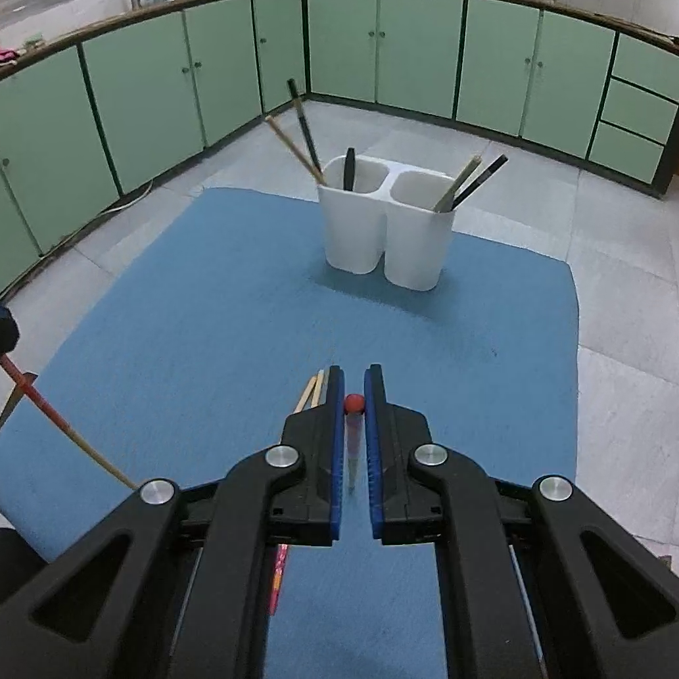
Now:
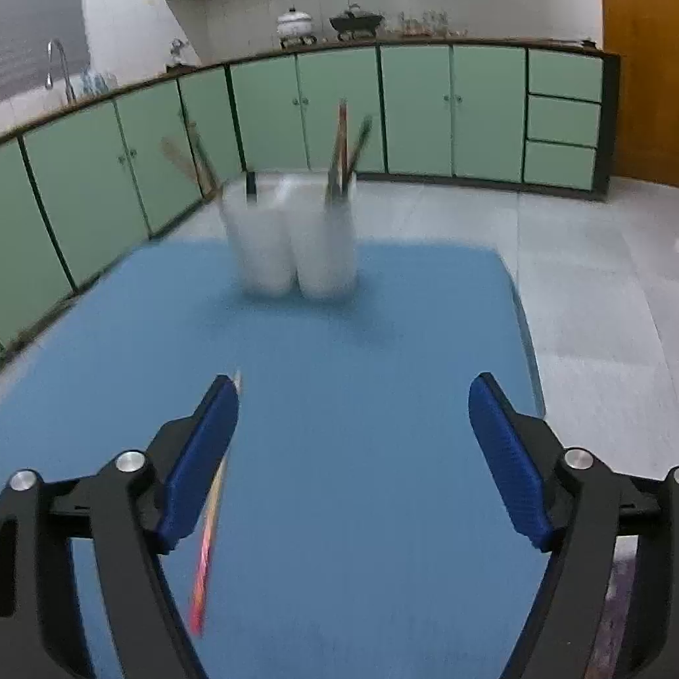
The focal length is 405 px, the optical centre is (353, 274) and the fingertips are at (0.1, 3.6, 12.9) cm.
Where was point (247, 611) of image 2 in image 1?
[321, 592]
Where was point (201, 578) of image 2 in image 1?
[281, 561]
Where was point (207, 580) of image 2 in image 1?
[285, 562]
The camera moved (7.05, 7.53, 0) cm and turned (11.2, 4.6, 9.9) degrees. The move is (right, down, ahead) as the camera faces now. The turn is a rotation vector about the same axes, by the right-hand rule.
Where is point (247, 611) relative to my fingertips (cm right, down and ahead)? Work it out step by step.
Match in image 1: (321, 592)
Lens distortion: too large to triangulate
Depth ≈ 18.8 cm
Right of the camera ≈ -6.9 cm
Down from the camera ≈ 22.0 cm
From the fingertips = (right, down, depth) - fingertips = (-6.9, 22.0, 18.8) - (0.1, 3.6, 12.9) = (-7.0, 18.4, 5.9) cm
Between the fingers? no
